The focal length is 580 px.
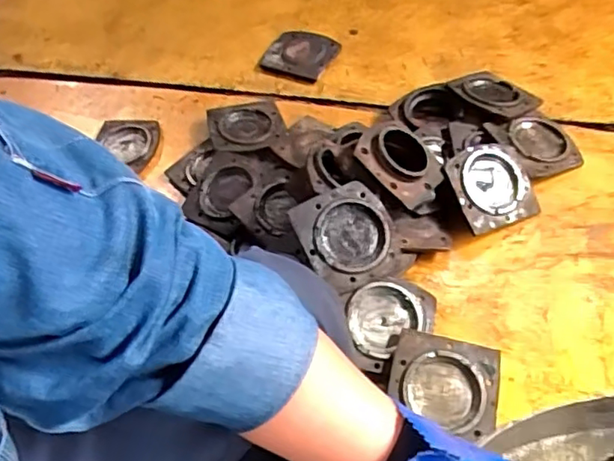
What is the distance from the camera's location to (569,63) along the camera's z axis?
5.277ft

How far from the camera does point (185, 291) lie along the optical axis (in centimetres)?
32.7

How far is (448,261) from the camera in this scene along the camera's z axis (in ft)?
3.56

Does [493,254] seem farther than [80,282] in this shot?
Yes

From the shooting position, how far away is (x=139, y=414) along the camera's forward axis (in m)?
0.41

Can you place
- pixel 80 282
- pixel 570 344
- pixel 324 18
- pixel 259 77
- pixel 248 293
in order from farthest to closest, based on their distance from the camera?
pixel 324 18 → pixel 259 77 → pixel 570 344 → pixel 248 293 → pixel 80 282

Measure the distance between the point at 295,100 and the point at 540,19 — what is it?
104.1 cm

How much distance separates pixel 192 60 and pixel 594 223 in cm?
123.1

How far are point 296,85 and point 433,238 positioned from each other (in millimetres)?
716

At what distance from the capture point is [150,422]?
0.41 metres

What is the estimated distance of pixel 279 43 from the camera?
1.84 m

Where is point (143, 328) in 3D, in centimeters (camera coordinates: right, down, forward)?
(-8.6, 5.2, 30.4)

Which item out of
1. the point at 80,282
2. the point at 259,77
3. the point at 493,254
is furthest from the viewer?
the point at 259,77

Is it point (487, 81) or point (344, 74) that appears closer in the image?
point (487, 81)

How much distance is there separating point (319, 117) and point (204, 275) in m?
1.22

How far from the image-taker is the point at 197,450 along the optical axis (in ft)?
1.35

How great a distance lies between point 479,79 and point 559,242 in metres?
0.59

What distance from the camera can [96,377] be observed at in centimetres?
30.4

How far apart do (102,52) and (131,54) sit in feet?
0.37

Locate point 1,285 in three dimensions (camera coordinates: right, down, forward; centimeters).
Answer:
(-13.2, 2.4, 25.1)

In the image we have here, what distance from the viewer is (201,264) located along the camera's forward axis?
1.101 ft

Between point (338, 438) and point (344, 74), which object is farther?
point (344, 74)

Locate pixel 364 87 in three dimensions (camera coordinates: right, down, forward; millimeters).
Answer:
(153, -382, 1551)
